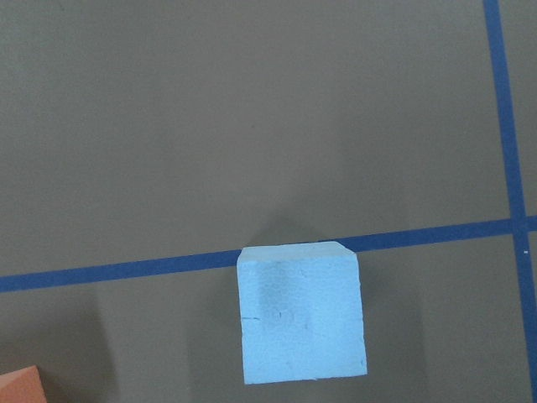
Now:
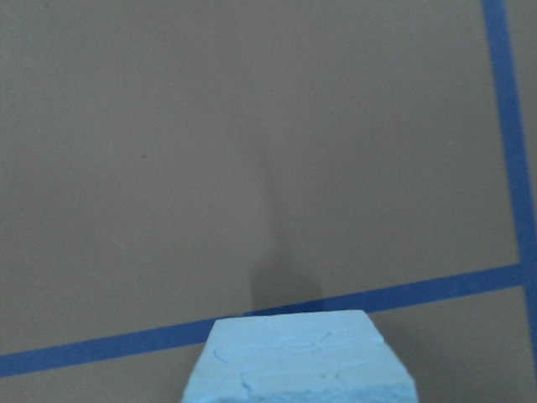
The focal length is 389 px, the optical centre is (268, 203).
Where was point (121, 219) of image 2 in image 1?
[220, 176]
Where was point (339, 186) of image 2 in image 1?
[363, 163]
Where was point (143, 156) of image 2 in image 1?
[237, 136]
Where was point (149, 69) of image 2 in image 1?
[245, 79]
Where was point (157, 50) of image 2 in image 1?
[250, 68]
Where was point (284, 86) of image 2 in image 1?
[331, 96]
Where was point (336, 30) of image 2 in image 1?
[366, 63]
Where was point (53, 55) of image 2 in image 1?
[181, 66]
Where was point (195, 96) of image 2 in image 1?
[274, 99]
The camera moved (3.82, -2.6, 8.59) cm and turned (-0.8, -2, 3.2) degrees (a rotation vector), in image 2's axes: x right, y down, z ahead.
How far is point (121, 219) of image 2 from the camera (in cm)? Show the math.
Same point in image 1: (220, 176)
Lens distortion: small
Corrected for the turn = (220, 176) rotated by (0.8, 2, -3.2) degrees = (232, 173)
Shift in x = 232 - 121 = 111 px
Pixels from centre = 232 - 268 = -36 px
Depth = (focal length * move right - pixels from centre * move ahead) / shift = (389 * 3.82 - (-36) * 8.59) / 111 = (1485.98 - (-309.24)) / 111 = 1795.22 / 111 = 16.2 cm
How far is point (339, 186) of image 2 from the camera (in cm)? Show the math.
Same point in image 1: (363, 163)
Lens distortion: small
Corrected for the turn = (363, 163) rotated by (0.8, 2, -3.2) degrees = (375, 151)
Shift in x = 375 - 339 = 36 px
Pixels from centre = 375 - 268 = 107 px
Depth = (focal length * move right - pixels from centre * move ahead) / shift = (389 * 3.82 - 107 * 8.59) / 36 = (1485.98 - 919.13) / 36 = 566.85 / 36 = 15.7 cm
